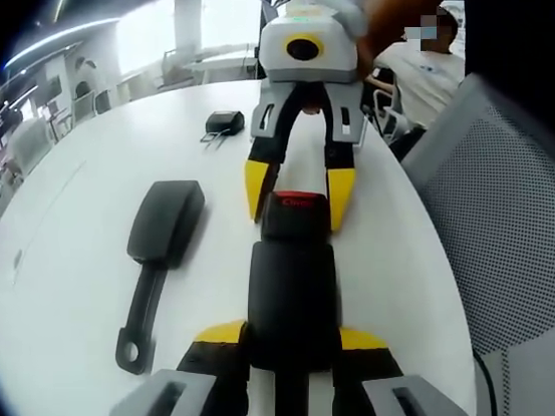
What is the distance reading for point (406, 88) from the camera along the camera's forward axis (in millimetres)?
757

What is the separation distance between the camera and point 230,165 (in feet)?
0.793

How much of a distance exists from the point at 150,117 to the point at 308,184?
0.421m

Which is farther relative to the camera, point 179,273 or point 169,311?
point 179,273

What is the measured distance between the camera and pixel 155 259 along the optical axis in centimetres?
13.3

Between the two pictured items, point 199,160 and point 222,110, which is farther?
point 222,110

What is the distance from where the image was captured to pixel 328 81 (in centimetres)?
16.8

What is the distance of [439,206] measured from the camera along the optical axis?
0.209m

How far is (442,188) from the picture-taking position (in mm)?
208

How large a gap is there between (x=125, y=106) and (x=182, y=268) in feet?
2.409

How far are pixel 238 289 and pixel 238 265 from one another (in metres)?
0.019

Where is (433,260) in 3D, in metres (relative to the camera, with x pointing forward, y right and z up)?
(0.155, 0.143, -0.045)

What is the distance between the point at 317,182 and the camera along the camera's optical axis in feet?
0.729

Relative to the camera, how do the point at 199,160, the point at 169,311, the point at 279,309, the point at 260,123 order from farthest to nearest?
1. the point at 199,160
2. the point at 260,123
3. the point at 169,311
4. the point at 279,309

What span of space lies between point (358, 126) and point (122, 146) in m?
0.378

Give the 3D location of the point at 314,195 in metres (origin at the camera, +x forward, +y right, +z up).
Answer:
(0.161, 0.028, 0.009)

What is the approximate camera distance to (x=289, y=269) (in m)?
0.109

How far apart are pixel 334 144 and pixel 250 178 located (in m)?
0.077

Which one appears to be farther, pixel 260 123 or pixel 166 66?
pixel 166 66

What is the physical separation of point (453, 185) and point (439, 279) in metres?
0.125

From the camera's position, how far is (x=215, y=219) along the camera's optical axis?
0.183m

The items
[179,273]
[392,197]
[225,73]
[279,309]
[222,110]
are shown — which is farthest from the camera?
[225,73]

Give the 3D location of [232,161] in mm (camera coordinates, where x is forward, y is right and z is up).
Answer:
(248, -54, 56)
